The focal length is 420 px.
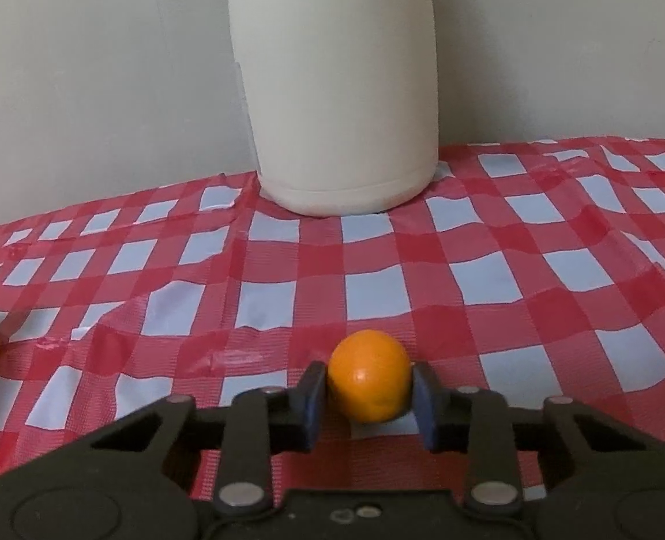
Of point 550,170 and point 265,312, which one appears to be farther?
point 550,170

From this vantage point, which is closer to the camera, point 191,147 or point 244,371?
point 244,371

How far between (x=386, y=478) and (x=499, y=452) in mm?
80

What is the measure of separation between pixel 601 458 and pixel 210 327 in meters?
0.181

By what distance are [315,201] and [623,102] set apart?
0.329 metres

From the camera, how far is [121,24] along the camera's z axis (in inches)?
11.84

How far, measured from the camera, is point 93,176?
389mm

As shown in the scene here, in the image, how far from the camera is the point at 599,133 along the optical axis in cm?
35.4

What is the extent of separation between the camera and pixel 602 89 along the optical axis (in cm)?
32.7

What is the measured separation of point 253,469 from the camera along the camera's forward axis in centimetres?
6.4

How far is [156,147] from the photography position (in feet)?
1.229

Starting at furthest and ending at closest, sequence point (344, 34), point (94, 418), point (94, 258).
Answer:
point (94, 258), point (344, 34), point (94, 418)

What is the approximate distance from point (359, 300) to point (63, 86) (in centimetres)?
35.9

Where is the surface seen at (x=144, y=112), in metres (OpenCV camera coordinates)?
(-0.176, -0.145, 0.353)

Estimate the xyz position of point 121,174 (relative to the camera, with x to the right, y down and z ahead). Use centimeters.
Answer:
(-21.4, -9.5, 38.9)

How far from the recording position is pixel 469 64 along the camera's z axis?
326 millimetres

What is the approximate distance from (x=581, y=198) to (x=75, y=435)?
32.2 centimetres

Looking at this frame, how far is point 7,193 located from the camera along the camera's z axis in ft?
1.286

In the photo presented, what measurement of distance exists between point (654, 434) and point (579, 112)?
0.330 metres

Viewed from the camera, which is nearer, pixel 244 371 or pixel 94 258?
pixel 244 371

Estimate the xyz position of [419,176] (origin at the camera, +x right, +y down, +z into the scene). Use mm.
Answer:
(55, -60, 266)

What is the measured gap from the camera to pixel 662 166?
278 mm

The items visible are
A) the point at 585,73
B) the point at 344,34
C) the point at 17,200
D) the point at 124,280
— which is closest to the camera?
the point at 344,34
